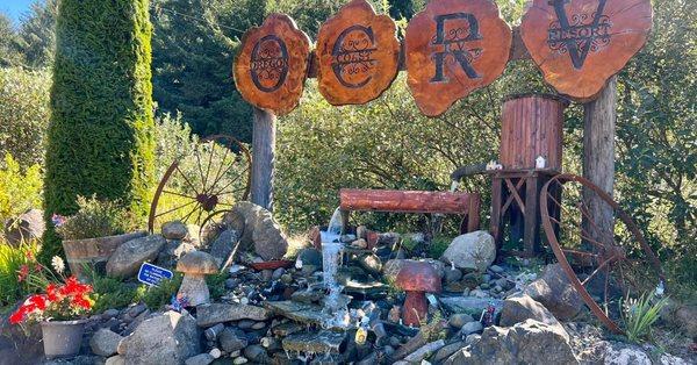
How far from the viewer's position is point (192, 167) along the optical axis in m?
14.0

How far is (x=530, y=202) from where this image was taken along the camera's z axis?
6.15 metres

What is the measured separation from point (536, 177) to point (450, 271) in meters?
1.18

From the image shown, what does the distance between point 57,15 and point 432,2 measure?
4359 millimetres

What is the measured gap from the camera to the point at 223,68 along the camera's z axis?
2167 centimetres

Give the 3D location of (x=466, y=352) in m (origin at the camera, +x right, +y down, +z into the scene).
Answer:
(0.74, 1.06, 4.23)

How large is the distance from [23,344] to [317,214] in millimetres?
4652

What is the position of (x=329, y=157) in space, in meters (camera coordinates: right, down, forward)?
(-0.27, -0.35, 9.59)

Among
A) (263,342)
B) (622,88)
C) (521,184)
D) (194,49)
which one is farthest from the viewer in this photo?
(194,49)

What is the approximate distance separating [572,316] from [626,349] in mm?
522

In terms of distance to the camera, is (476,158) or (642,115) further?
(476,158)

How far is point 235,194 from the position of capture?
40.0 feet

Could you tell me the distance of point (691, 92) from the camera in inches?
261

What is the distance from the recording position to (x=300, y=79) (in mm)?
7840

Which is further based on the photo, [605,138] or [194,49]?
[194,49]

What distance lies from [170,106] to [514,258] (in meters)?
17.5

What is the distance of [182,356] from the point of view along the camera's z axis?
519 centimetres

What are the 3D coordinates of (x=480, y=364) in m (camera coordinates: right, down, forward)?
(0.81, 1.11, 4.14)

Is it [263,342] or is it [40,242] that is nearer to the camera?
[263,342]

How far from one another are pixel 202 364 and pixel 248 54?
4.25 m

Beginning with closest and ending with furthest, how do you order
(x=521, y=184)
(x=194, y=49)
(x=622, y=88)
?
(x=521, y=184) → (x=622, y=88) → (x=194, y=49)

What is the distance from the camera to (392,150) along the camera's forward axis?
9367 millimetres

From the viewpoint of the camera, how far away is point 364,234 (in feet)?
21.6
